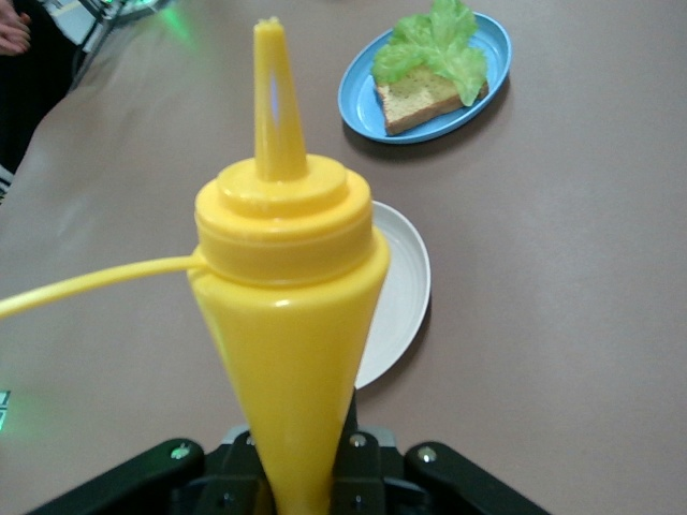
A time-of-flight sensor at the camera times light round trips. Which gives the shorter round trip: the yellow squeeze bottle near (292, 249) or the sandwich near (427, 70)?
the yellow squeeze bottle
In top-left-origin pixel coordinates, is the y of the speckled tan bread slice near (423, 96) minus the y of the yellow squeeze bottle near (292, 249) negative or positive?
negative
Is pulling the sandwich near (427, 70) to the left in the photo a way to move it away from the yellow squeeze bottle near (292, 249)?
no
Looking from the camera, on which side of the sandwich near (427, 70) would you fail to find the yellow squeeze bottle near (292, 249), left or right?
right
